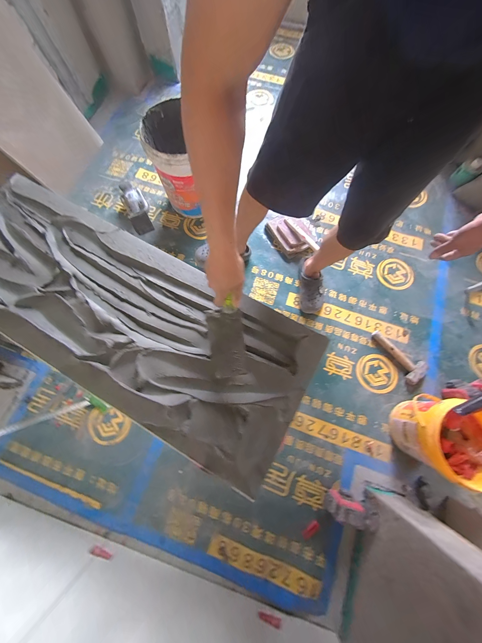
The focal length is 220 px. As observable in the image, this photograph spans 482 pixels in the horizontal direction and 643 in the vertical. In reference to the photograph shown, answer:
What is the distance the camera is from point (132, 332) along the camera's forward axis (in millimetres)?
605

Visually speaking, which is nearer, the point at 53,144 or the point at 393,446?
the point at 393,446

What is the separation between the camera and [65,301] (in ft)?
2.064

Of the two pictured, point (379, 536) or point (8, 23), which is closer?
point (379, 536)

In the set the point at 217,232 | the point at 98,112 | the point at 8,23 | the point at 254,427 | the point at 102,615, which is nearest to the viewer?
the point at 217,232

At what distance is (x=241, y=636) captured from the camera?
0.642 meters

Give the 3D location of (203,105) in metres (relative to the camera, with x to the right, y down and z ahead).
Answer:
(-0.045, -0.256, 0.261)

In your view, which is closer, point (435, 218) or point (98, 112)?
point (435, 218)

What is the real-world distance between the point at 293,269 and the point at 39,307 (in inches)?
37.49

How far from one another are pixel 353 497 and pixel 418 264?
104.0 centimetres

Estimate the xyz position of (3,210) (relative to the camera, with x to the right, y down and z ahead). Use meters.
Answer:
(-0.764, -0.357, 0.710)

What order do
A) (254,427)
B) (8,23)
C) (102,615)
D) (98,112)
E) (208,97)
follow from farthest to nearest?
(98,112) → (8,23) → (102,615) → (254,427) → (208,97)

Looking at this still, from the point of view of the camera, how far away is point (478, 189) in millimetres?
1102

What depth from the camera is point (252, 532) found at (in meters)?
0.786

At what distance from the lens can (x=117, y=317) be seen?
2.021 ft

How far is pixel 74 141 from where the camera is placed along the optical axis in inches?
44.73

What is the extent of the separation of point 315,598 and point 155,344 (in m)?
0.978

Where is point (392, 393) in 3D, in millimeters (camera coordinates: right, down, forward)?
(621, 296, 903)

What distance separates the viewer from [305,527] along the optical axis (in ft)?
2.616

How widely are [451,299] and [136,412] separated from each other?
4.433 feet

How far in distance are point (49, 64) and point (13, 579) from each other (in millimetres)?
2014

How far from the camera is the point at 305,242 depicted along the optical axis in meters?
1.054

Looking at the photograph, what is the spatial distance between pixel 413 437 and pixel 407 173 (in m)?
0.816
